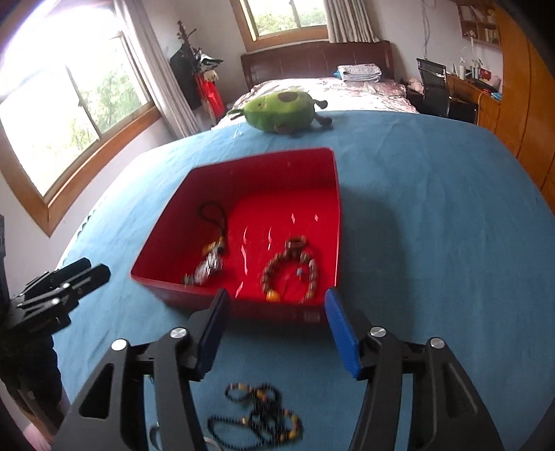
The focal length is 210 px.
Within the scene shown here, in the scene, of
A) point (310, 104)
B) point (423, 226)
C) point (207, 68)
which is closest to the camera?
point (423, 226)

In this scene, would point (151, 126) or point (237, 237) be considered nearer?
point (237, 237)

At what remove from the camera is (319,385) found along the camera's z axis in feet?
0.544

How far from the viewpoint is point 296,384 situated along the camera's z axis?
6.75 inches

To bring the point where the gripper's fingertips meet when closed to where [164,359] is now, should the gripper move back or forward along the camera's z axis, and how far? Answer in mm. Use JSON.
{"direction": "back", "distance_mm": 74}

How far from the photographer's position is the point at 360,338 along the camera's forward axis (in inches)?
2.83

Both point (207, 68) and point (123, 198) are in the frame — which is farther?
point (207, 68)

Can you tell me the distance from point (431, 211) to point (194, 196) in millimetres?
393

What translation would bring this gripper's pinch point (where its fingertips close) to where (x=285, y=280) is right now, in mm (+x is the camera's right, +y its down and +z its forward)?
(9, 15, 117)

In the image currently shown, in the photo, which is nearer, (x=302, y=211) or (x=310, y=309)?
(x=310, y=309)

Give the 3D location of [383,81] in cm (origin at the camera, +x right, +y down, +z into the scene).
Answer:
(108.9, -158.1, 154.8)

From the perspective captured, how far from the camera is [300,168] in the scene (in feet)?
1.045

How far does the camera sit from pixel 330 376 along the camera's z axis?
0.169 metres

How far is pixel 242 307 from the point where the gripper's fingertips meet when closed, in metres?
0.076

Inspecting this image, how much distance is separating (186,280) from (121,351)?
0.754ft

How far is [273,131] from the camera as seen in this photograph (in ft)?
1.630

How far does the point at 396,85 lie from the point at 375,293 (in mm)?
2400

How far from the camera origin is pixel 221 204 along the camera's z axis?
37.0 cm

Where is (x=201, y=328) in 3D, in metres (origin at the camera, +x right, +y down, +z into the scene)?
(-0.030, 0.037, 0.076)

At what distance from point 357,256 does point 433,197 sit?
0.569 ft

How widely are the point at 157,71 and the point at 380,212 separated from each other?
2.126 metres

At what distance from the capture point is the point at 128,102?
129.1cm

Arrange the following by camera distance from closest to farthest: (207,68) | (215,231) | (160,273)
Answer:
(160,273) < (215,231) < (207,68)

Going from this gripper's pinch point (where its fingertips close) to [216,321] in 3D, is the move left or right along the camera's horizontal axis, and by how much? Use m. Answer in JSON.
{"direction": "left", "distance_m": 0.027}

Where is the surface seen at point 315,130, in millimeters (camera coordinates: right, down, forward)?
(94, -258, 469)

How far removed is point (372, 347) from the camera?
0.069 meters

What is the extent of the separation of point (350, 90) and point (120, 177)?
2.007 m
